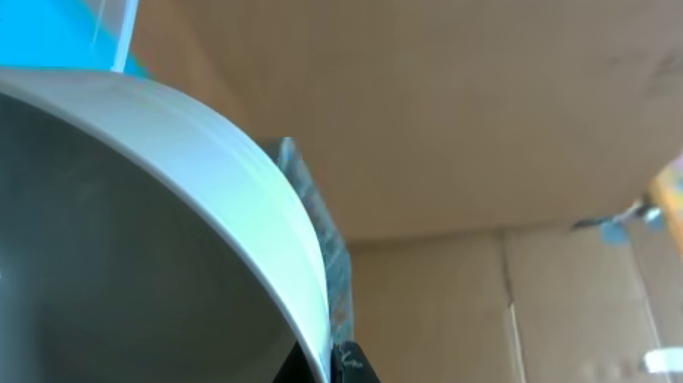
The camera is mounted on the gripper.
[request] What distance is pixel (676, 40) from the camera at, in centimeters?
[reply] ~66.1 centimeters
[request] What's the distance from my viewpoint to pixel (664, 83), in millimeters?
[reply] ~740 millimeters
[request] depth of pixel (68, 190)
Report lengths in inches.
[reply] ~4.5 inches
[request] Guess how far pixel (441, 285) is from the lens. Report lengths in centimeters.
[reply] ~123.3 centimeters
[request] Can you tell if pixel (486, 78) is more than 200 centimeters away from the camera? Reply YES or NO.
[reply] NO
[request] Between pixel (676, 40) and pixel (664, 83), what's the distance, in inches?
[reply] ~3.8 inches
